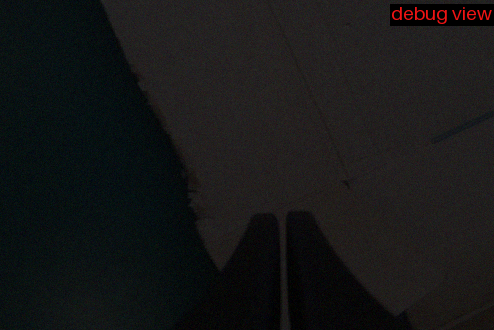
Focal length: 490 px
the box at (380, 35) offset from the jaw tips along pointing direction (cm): 22.1
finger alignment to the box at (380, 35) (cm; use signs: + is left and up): [-6.9, 0.9]
